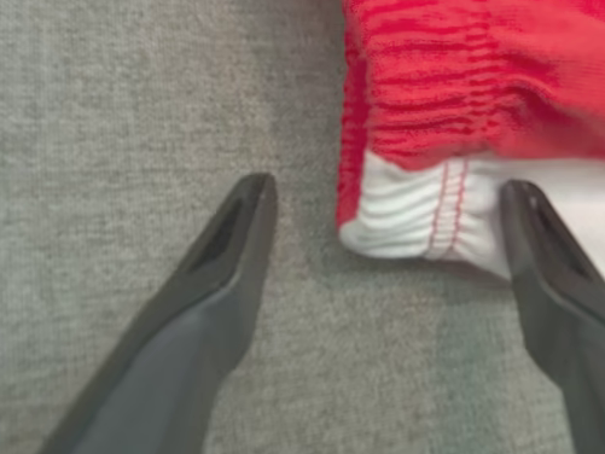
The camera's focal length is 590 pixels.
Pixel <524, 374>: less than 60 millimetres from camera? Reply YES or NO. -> NO
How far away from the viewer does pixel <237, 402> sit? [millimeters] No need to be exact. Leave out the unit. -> 91
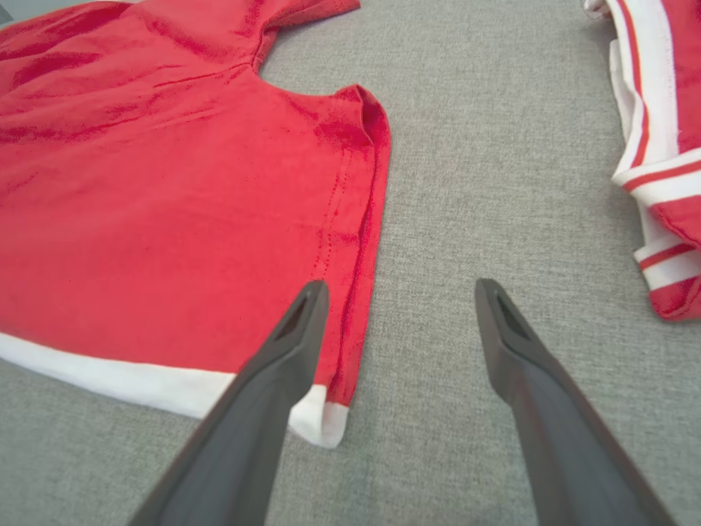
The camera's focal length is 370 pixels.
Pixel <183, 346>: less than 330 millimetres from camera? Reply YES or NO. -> YES
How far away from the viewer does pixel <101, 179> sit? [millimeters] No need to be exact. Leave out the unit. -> 208
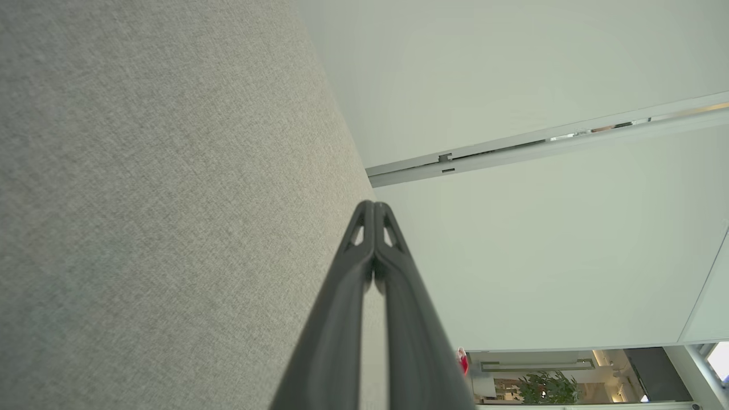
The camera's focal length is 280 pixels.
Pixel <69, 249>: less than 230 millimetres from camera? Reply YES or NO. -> YES
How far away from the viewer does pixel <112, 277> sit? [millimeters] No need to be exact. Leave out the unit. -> 109
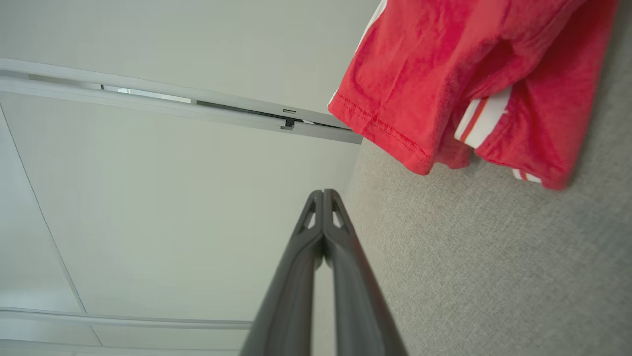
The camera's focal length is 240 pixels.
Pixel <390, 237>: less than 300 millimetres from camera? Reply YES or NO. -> YES
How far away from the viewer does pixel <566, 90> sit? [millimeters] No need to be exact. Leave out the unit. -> 98
